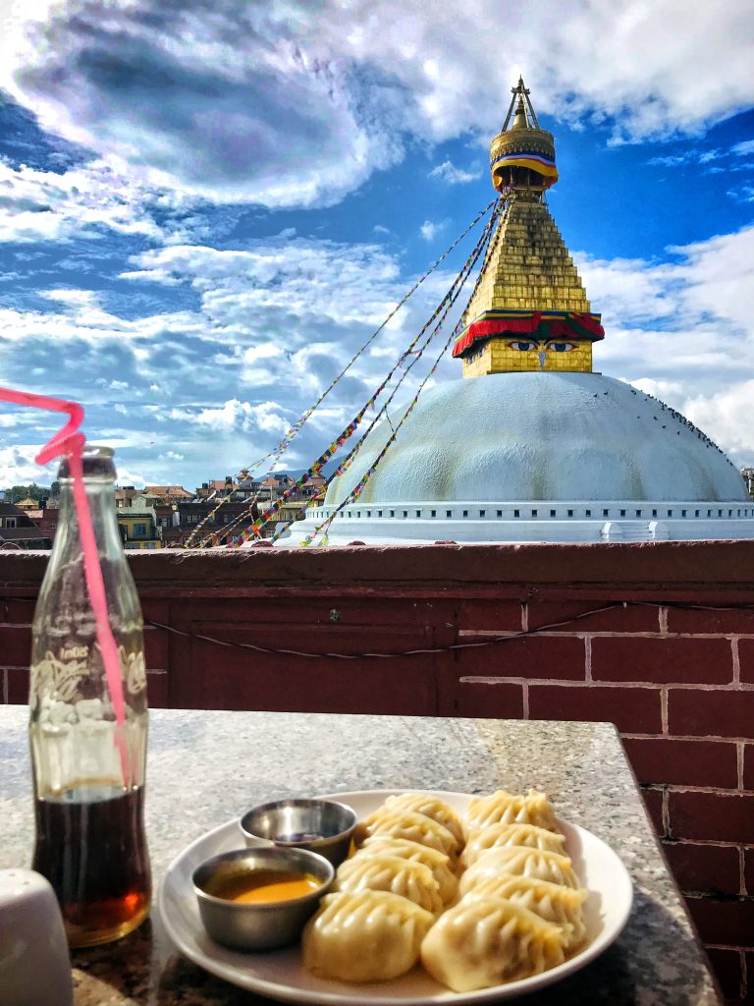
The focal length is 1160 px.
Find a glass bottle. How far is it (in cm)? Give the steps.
Position in the image: (89, 727)
Opposite edges: (85, 450), (93, 945)
Span in the image = √((93 - 85)² + (945 - 450)²) = 495 px
True span ≈ 21.1 cm
Distance from the camera = focal length · true span / span in the image = 1160 · 21.1 / 495 = 49.4 cm
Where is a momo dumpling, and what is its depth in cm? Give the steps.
Position in the image: (490, 945)
Opposite edges: (421, 951), (562, 937)
Span in the image = √((562 - 421)² + (951 - 937)²) = 142 px
True span ≈ 5.4 cm
Distance from the camera = focal length · true span / span in the image = 1160 · 5.4 / 142 = 44.1 cm
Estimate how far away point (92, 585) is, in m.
0.497
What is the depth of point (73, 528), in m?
0.498
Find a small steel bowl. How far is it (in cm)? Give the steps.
Position in the image: (263, 914)
Opposite edges: (199, 914), (334, 877)
Span in the image = √((334 - 199)² + (914 - 877)²) = 140 px
True span ≈ 5.5 cm
Distance from the camera = focal length · true span / span in the image = 1160 · 5.5 / 140 = 45.6 cm
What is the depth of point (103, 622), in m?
0.492
